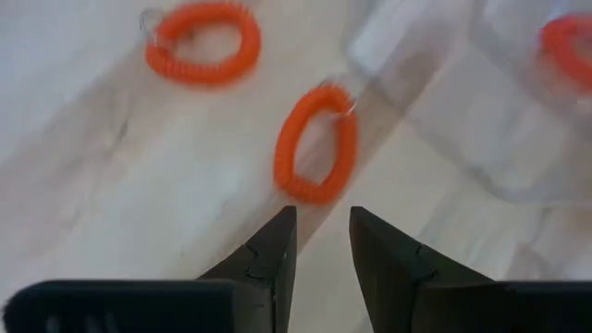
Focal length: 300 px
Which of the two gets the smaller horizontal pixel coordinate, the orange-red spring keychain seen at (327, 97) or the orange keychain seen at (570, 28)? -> The orange-red spring keychain
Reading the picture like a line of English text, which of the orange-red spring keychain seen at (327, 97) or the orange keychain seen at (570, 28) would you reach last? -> The orange keychain
